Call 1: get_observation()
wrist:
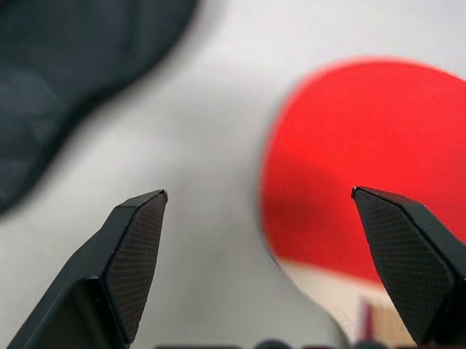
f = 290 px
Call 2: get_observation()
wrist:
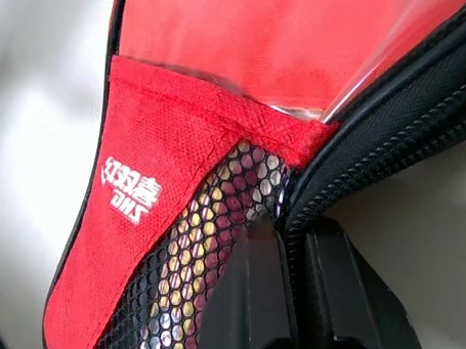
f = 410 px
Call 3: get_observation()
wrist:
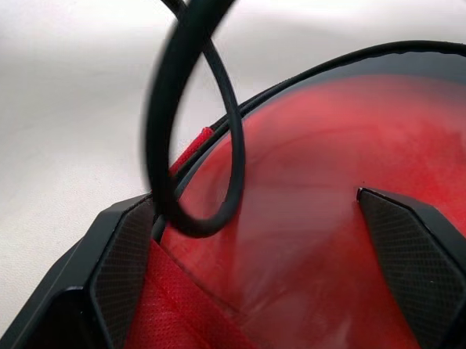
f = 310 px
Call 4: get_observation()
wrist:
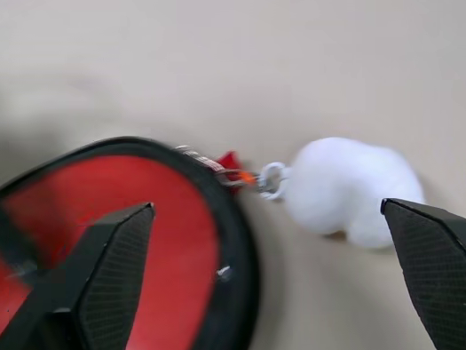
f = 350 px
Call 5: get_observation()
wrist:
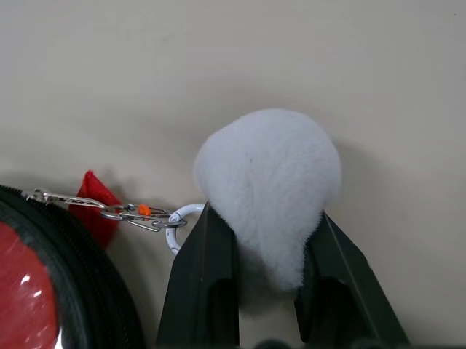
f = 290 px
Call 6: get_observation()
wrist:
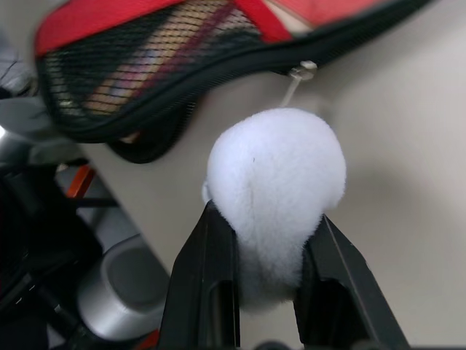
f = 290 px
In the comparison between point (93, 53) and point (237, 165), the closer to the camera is point (237, 165).
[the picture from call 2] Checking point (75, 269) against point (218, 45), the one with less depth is point (218, 45).
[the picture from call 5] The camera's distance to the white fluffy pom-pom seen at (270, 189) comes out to 7 centimeters.
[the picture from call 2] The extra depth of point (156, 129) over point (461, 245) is 3 centimeters.
